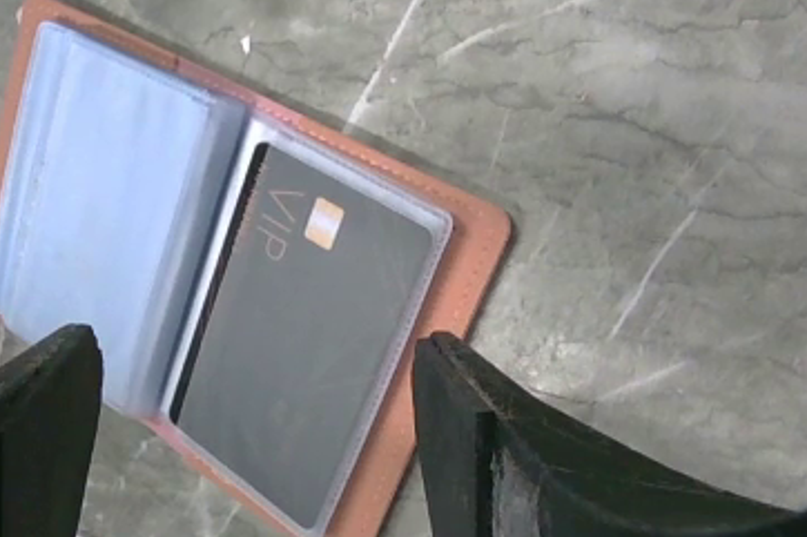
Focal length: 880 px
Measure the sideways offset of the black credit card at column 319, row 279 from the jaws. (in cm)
1.1 right
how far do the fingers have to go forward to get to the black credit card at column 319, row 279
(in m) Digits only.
0.047
